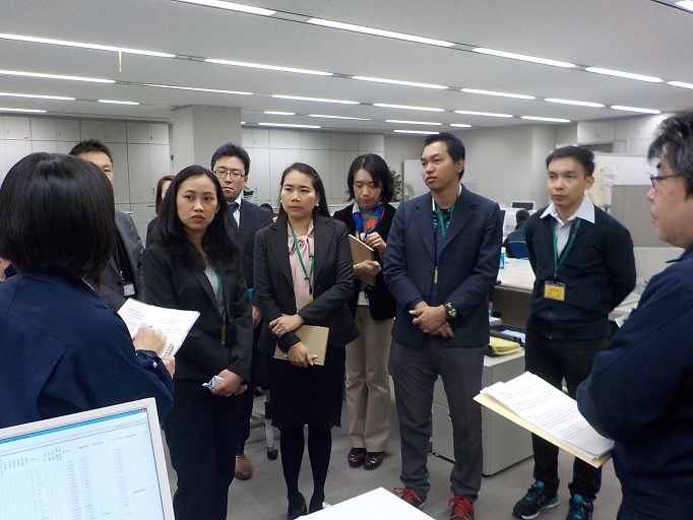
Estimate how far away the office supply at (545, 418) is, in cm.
143.7
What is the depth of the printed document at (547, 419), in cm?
143.7
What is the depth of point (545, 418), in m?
1.422
